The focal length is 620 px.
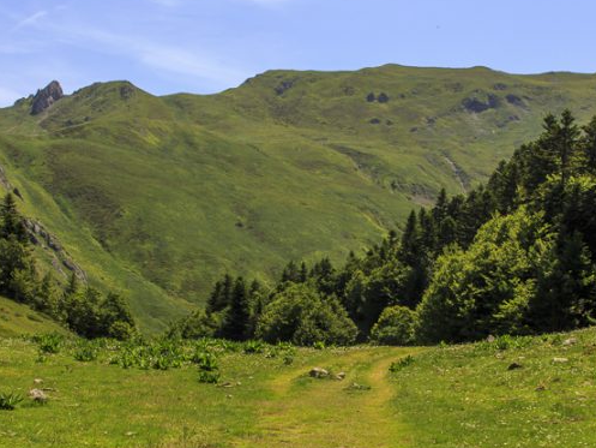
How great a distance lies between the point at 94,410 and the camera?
30.6 metres

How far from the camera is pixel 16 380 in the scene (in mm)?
36250

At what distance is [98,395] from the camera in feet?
113

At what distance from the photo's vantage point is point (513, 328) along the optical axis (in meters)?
76.2

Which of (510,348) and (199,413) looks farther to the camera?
(510,348)

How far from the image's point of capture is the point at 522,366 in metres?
39.4

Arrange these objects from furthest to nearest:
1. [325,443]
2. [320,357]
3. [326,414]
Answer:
[320,357] → [326,414] → [325,443]

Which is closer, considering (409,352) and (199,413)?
(199,413)

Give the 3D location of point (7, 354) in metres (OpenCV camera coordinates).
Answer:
(-20.80, 9.47, 45.01)

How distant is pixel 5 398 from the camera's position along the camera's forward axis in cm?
2899

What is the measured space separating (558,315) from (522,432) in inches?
2143

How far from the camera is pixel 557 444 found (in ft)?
75.1

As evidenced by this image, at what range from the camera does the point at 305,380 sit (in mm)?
45579

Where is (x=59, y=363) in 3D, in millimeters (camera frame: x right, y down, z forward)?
(-16945, 9978, 44400)

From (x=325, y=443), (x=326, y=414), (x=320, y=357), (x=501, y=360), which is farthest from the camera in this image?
(x=320, y=357)

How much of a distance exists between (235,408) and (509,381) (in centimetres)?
1627

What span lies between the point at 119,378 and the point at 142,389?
12.2 feet

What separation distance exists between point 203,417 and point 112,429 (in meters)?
5.45

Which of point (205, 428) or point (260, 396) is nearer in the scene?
point (205, 428)

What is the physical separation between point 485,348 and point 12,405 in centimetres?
3555

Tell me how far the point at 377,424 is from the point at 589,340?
65.7ft

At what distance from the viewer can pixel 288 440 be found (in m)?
27.8

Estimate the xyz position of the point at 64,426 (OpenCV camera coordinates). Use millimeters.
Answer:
(-9972, 8700, 26462)
